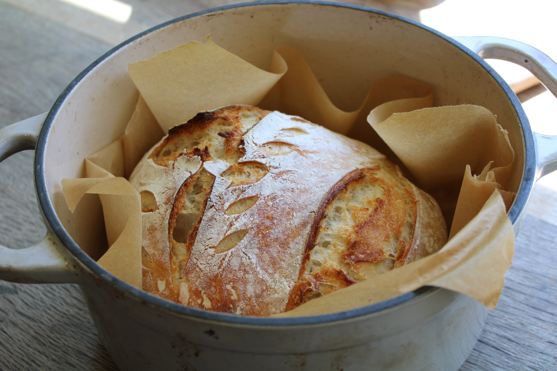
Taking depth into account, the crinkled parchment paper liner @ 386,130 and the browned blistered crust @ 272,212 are 81 mm apart.
